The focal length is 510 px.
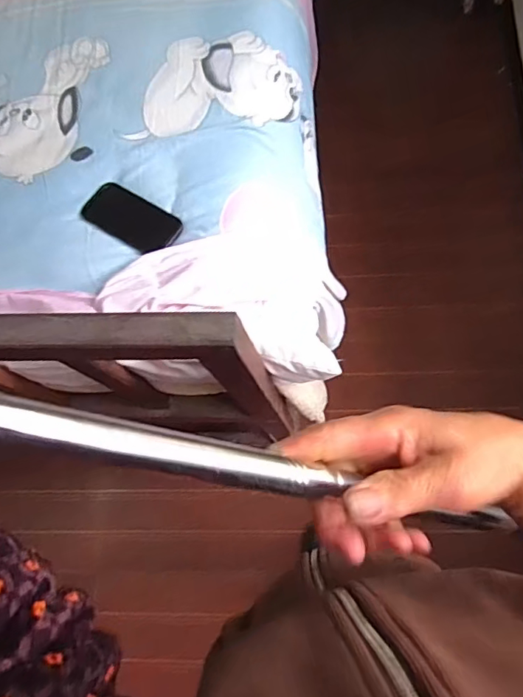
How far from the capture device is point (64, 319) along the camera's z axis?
0.545 m

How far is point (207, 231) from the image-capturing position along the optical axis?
2.782ft

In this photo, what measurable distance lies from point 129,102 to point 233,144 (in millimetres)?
214

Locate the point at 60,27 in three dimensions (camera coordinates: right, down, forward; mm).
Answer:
(-388, -623, 1048)

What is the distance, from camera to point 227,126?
2.999 ft

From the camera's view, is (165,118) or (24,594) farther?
(165,118)

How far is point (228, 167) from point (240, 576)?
46.24 inches

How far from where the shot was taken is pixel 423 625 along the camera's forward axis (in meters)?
0.231

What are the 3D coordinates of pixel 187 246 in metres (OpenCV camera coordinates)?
(-0.115, -0.162, 0.838)

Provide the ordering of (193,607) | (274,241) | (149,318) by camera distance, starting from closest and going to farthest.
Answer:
(149,318), (274,241), (193,607)

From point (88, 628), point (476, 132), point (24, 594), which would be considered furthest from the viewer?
point (476, 132)

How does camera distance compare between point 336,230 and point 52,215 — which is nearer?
point 52,215

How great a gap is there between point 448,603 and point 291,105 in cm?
91.8

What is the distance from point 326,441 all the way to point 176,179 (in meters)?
0.731

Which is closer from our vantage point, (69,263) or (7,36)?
(69,263)

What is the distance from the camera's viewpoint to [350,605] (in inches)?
10.63

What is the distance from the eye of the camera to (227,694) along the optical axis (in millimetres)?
212

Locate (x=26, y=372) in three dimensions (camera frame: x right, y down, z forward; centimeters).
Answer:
(-34.9, 3.7, 79.6)

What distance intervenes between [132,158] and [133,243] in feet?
0.546

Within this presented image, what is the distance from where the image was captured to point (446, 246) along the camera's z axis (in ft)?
4.138

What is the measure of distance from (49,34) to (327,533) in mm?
1140

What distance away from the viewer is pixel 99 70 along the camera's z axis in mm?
998

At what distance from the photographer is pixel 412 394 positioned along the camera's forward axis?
1245mm
